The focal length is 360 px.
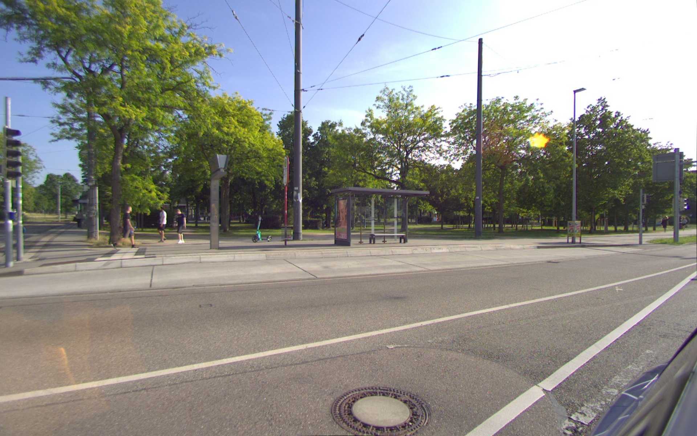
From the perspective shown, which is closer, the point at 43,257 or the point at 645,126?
the point at 43,257

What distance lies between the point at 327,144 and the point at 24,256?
122ft

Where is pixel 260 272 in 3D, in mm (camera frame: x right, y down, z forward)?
(-2163, 1454, 9293)

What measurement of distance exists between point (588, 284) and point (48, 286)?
11.8 m

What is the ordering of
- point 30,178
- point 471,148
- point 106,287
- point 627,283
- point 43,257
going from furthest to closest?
point 30,178, point 471,148, point 43,257, point 627,283, point 106,287

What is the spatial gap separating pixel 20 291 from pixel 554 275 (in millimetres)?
12242

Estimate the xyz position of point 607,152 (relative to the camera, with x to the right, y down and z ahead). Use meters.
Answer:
(23.09, -5.16, 31.53)

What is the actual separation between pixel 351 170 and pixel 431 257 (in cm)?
2251

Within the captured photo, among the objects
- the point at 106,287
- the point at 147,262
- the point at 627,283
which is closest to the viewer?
the point at 106,287

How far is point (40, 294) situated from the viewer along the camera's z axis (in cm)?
676

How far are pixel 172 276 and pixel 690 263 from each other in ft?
54.7

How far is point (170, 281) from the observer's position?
8.09 m

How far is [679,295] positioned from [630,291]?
76 centimetres

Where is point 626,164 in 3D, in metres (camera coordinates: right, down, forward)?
(28.62, -4.82, 36.54)

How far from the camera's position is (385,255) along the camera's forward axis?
1339 cm

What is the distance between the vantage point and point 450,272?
10.1 meters

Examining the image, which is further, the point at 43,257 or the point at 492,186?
the point at 492,186

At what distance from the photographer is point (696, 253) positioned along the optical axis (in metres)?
16.3

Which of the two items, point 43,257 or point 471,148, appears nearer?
point 43,257

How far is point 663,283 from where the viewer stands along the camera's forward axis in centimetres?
844

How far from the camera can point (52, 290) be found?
23.3 ft

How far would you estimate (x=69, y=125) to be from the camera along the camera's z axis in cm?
2462

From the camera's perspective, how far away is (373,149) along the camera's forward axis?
2794 centimetres
